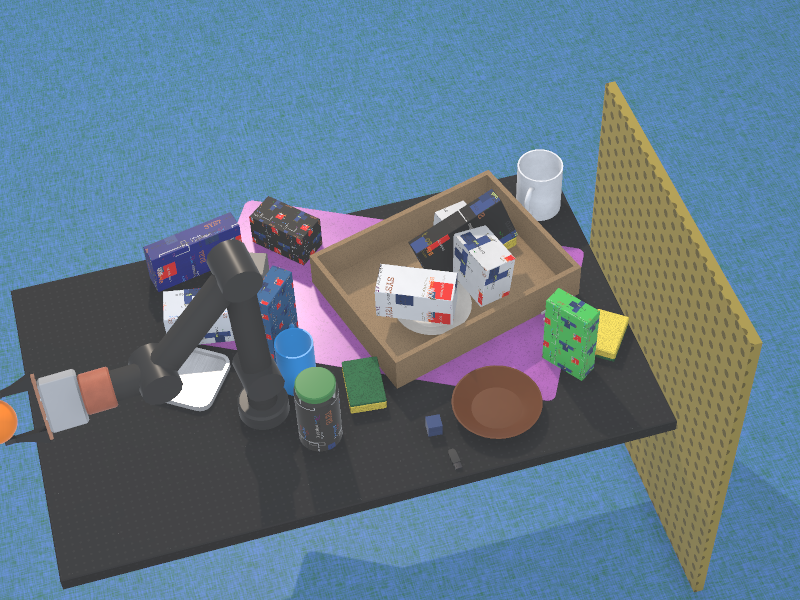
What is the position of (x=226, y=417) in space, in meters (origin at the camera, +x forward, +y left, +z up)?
(2.763, 0.305, -0.207)

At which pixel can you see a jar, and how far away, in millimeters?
(317, 409), 2609 millimeters

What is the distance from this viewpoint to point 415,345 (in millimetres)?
2849

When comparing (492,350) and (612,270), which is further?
(612,270)

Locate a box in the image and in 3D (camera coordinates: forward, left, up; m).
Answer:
(462, 220), at (2.838, -0.113, 0.144)

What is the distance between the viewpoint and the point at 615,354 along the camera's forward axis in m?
2.80

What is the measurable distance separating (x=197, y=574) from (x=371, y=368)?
2.536 feet

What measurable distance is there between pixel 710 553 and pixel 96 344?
1.27m

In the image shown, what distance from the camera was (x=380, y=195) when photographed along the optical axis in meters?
3.98

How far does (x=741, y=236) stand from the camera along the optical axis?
3.86m

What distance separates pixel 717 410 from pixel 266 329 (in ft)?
2.71

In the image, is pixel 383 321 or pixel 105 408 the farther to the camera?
pixel 383 321

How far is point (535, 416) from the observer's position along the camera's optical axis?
2.72 metres

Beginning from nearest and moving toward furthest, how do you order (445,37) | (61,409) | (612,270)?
(61,409)
(612,270)
(445,37)

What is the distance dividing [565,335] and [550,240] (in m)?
0.25

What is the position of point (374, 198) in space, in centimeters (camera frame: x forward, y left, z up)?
(397.6, 6.5, 25.7)

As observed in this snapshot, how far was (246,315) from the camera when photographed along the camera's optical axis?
8.279ft

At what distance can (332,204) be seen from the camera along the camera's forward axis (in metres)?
3.97

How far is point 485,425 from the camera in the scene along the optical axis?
2.73 m
